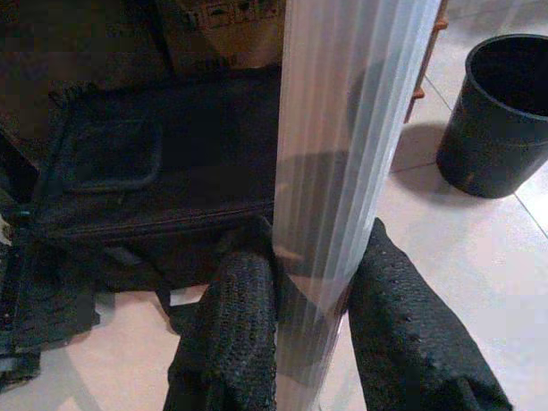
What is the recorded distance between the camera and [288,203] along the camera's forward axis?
69 mm

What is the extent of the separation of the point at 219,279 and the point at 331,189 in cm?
2.9

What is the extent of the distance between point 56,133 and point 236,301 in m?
0.78

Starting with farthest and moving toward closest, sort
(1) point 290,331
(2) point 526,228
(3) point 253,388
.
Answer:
(2) point 526,228
(1) point 290,331
(3) point 253,388

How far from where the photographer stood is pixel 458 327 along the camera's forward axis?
0.06 metres

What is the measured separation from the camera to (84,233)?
1.912ft

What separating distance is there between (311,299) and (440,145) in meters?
0.93

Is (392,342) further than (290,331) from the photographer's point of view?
No

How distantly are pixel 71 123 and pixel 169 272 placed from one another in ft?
1.17

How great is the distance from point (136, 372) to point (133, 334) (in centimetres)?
7.2

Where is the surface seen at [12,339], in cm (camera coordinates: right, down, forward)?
(-49.2, 25.3, 68.6)

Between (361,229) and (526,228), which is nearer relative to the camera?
(361,229)

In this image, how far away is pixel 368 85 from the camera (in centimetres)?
5.7

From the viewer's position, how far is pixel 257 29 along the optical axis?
79.7 cm

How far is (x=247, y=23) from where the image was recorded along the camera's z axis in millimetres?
780

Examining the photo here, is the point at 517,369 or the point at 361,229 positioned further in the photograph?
the point at 517,369

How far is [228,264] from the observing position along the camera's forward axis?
3.01 inches

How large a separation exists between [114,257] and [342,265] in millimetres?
615

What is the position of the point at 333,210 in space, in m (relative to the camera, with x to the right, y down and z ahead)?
(0.011, 0.001, 0.066)

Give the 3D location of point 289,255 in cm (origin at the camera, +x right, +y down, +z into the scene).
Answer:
(0.3, 1.0, 7.6)

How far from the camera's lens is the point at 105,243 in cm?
59.4

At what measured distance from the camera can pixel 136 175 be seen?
635 mm

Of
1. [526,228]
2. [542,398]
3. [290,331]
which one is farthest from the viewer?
[526,228]
